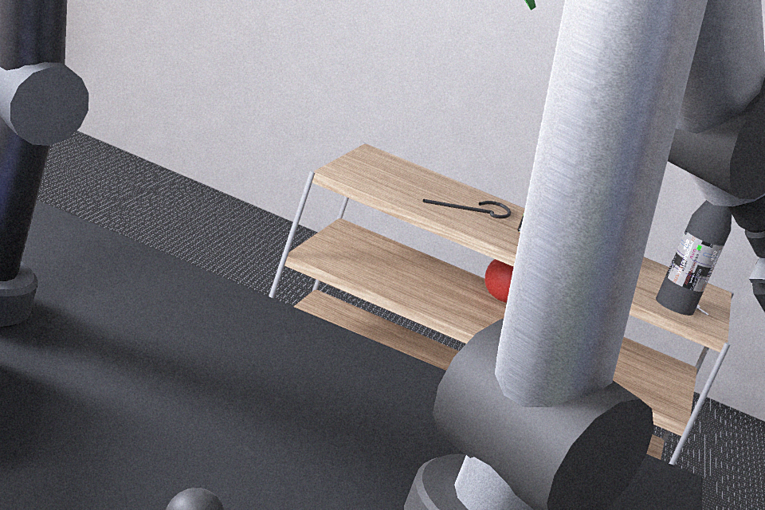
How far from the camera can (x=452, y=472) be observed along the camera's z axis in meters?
0.987

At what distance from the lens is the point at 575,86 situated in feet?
2.575

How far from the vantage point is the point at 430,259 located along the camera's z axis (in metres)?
2.225

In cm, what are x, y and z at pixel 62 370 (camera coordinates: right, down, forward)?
(-24.8, 8.9, 100.8)

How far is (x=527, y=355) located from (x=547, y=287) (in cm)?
5.7

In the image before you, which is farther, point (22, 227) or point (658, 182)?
point (22, 227)

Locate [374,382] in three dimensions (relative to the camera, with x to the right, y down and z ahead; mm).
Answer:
(-7, 115, 1177)

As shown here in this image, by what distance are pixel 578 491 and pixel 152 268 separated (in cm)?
51.9

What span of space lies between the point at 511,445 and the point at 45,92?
0.431 metres

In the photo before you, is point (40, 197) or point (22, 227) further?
point (40, 197)

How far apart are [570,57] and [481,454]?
0.987 ft

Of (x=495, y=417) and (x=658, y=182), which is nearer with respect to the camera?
(x=658, y=182)

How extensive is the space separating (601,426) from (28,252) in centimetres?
57.7

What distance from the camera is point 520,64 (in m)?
3.701

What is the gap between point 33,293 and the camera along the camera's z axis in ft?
3.446

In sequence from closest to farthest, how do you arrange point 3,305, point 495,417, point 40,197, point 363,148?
1. point 495,417
2. point 3,305
3. point 363,148
4. point 40,197

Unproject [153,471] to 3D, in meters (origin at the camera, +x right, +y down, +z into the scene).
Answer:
(-0.162, 0.153, 0.917)

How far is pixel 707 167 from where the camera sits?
1.015m

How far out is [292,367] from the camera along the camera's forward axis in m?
1.148

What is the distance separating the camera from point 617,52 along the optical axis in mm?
761

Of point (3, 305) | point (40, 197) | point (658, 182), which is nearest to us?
point (658, 182)

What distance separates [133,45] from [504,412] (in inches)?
130.38

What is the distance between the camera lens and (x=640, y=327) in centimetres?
378.6
